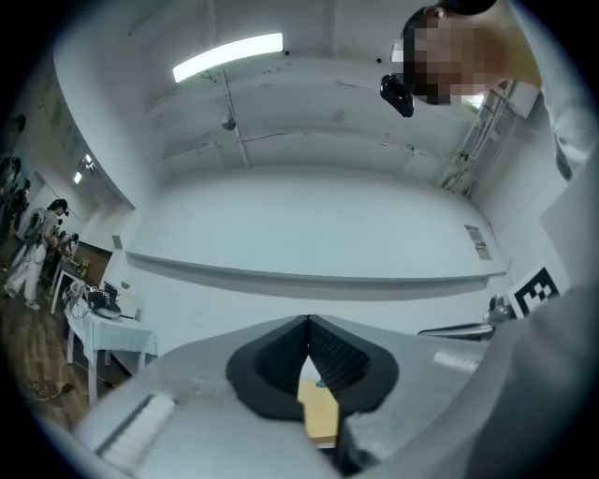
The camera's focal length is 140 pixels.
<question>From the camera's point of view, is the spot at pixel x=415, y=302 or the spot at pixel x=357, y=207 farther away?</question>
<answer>The spot at pixel x=357, y=207</answer>
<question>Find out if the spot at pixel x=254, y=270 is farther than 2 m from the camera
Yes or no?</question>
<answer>No</answer>
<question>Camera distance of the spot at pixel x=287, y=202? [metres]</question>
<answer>1.43 m</answer>
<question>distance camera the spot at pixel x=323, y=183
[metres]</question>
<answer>1.60 m</answer>
